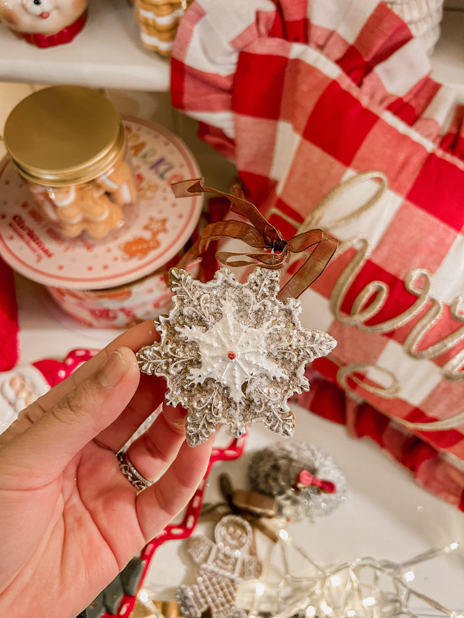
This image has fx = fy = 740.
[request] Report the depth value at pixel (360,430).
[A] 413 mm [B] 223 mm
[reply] [A] 413 mm
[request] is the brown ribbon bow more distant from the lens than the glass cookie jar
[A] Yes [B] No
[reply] [B] No
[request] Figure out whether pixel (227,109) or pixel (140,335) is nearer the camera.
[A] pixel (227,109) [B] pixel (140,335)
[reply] [B] pixel (140,335)
